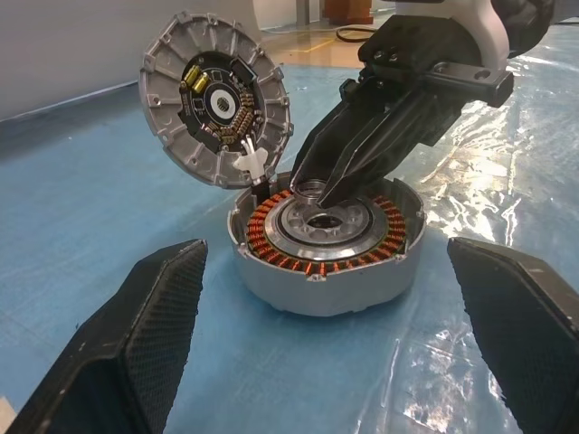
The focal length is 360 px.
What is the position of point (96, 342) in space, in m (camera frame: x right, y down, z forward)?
(-0.033, 0.021, 0.061)

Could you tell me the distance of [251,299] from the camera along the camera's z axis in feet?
0.575

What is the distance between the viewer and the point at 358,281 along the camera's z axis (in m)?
0.144

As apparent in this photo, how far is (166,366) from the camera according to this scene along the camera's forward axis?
0.245ft

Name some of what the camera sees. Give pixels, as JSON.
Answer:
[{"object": "small silver ring", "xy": [312, 189]}]

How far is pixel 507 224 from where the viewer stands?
0.212 meters

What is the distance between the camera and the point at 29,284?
0.195 m

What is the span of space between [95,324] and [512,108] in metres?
0.430

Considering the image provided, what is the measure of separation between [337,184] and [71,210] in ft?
0.670

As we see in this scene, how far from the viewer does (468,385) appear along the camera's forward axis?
13.2 cm

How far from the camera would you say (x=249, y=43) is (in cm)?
19.4

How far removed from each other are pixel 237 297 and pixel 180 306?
0.095m

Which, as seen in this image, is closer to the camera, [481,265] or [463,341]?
[481,265]

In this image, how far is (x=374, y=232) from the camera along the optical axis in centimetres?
16.4

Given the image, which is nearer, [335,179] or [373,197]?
[335,179]

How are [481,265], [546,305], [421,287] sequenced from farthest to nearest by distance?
[421,287], [481,265], [546,305]

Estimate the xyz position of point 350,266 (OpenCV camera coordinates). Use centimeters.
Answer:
(2.5, 1.9, 14.9)

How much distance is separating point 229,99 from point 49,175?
215 mm
